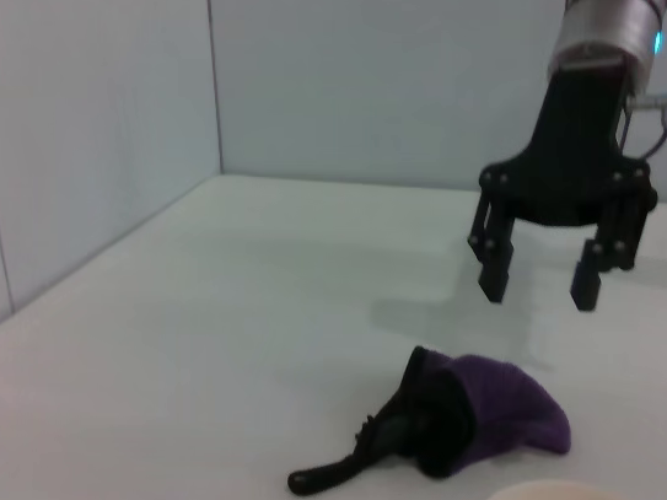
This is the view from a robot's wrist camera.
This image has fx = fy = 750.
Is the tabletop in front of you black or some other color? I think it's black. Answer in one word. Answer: White
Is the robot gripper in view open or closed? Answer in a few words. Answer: It is open.
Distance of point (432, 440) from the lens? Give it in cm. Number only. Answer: 41.2
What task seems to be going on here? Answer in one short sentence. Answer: A robot arm seems to be reaching to pick up a purple and black item.
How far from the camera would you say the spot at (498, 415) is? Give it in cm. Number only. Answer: 42.9
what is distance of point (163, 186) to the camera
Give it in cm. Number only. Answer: 80.2
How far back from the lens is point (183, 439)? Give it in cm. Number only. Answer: 44.2
